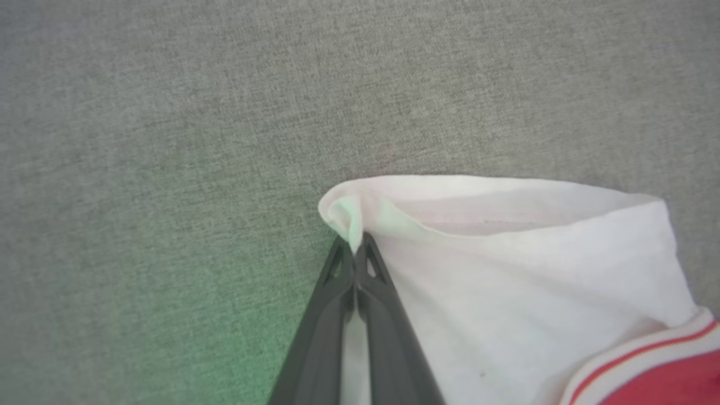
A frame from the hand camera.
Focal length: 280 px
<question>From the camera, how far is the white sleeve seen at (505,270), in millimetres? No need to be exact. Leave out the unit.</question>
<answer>104</answer>
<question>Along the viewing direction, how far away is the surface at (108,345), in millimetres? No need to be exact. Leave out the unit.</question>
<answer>92</answer>
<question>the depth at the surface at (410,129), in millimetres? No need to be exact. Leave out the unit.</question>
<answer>101</answer>
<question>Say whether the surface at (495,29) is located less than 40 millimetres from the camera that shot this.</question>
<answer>nope</answer>
